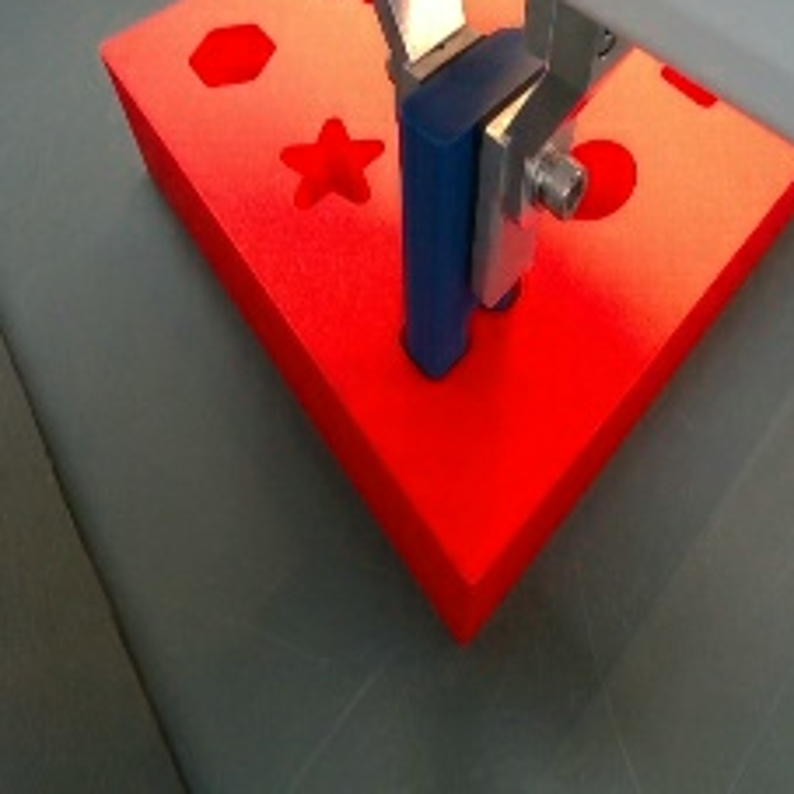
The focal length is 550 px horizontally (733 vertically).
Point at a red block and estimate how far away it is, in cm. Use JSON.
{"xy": [229, 89], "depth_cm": 21.8}
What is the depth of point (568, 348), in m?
0.164
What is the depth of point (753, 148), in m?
0.205
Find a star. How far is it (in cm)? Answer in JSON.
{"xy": [337, 162], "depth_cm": 20.7}
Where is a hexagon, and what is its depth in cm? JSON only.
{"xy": [229, 54], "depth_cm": 24.2}
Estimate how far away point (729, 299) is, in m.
0.228
